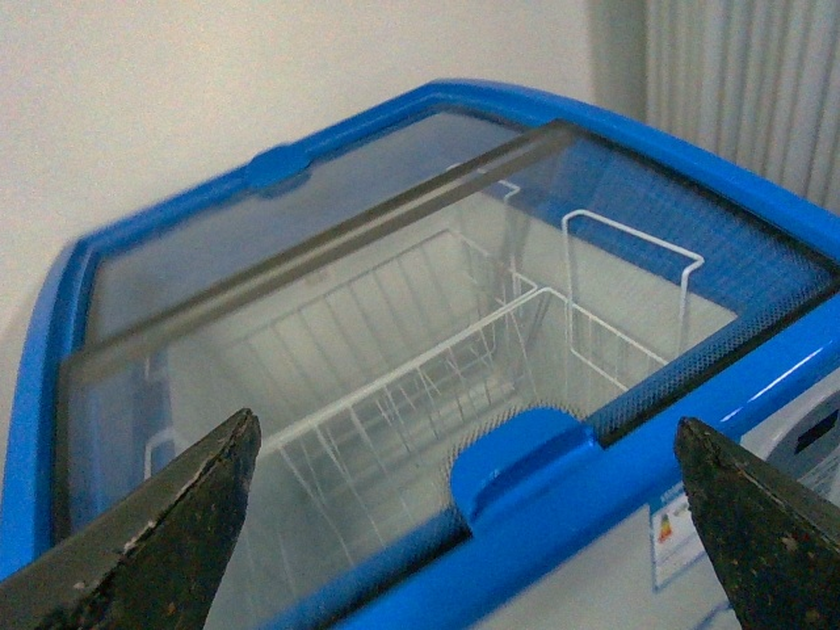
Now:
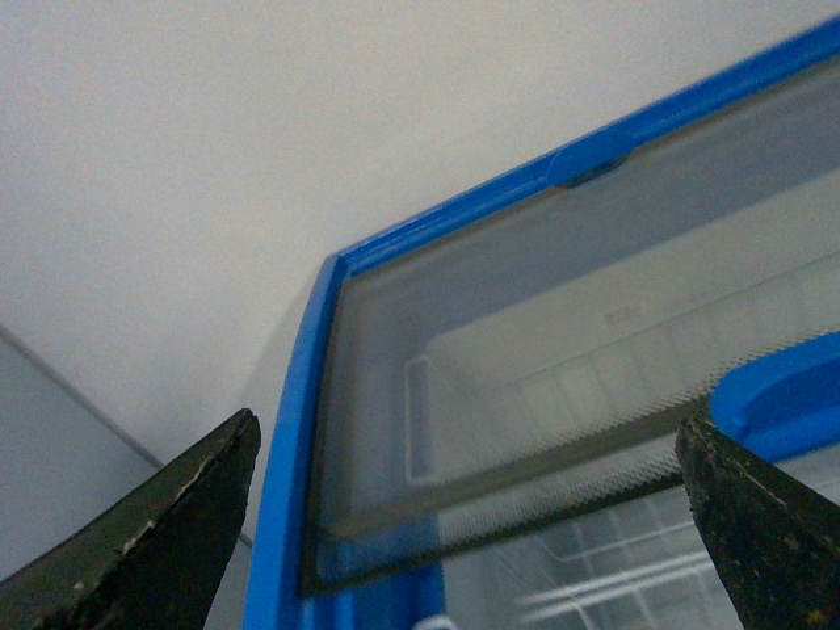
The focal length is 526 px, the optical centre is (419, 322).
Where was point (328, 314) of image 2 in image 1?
[69, 277]
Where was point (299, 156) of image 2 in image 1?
[33, 155]
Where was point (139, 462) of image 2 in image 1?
out of view
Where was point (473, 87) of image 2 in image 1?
[187, 110]
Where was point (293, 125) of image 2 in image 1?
[24, 128]
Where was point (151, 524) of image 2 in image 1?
on the gripper
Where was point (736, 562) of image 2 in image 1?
on the gripper
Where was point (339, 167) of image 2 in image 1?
[73, 167]
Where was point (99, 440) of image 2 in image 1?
out of view
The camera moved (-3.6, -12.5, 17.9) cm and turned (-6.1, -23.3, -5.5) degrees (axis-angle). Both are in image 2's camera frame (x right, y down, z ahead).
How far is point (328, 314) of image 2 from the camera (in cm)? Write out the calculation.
Same point in image 1: (69, 277)
Lens distortion: small
Corrected for the turn = (69, 277) rotated by (6.1, 23.3, 5.5) degrees = (327, 211)
Parallax in y = 211 - 314 = -103 px
Pixels from centre = 211 - 322 = -111 px
Depth = (focal length × move down - pixels from centre × move ahead) / parallax = (526 × (-12.5) - (-111) × 17.9) / (-103) = (-6575 - (-1986.9)) / (-103) = -4588.1 / (-103) = 44.5 cm
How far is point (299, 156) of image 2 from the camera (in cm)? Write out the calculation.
Same point in image 1: (33, 155)
Lens distortion: small
Corrected for the turn = (33, 155) rotated by (6.1, 23.3, 5.5) degrees = (306, 103)
Parallax in y = 103 - 156 = -53 px
Pixels from centre = 103 - 322 = -219 px
Depth = (focal length × move down - pixels from centre × move ahead) / parallax = (526 × (-12.5) - (-219) × 17.9) / (-53) = (-6575 - (-3920.1)) / (-53) = -2654.9 / (-53) = 50.1 cm
